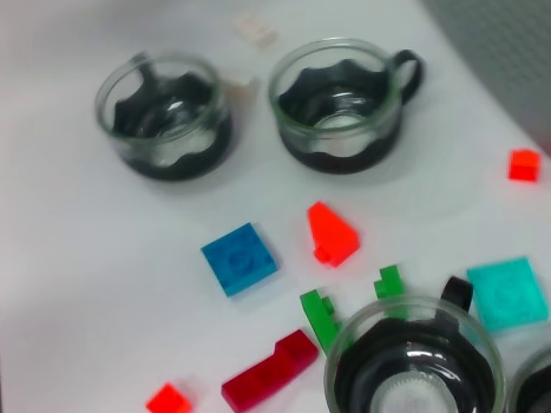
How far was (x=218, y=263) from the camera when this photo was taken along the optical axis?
15.69 inches

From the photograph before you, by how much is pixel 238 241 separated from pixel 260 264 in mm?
21

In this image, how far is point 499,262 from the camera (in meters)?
0.381

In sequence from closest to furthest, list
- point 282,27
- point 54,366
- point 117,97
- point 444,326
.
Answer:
point 444,326
point 54,366
point 117,97
point 282,27

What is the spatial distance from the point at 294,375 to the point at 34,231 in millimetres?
200

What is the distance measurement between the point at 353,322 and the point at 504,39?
6.90 inches

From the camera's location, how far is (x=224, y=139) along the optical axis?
45.6 centimetres

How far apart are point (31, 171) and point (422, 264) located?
27.2cm

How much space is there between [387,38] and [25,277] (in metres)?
0.287

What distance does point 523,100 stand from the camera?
15.43 inches

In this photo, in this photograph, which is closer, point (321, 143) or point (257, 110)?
point (321, 143)

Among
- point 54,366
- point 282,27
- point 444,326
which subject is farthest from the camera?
point 282,27

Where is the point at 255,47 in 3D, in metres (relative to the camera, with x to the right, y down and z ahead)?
(-0.015, -0.118, 0.527)

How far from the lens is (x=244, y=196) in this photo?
17.49 inches

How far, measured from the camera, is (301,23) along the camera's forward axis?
1.753ft

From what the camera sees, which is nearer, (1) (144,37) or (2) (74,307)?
(2) (74,307)

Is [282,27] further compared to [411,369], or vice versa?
[282,27]

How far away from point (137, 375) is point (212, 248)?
0.254 ft

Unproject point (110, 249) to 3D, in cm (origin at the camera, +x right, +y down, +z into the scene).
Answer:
(-9.9, 2.6, 43.8)

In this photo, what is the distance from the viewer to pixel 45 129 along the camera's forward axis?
518 millimetres

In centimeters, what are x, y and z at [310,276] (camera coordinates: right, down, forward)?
(2.0, 3.9, 39.8)

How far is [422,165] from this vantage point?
431 mm

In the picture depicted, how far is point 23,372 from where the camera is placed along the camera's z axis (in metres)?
0.397
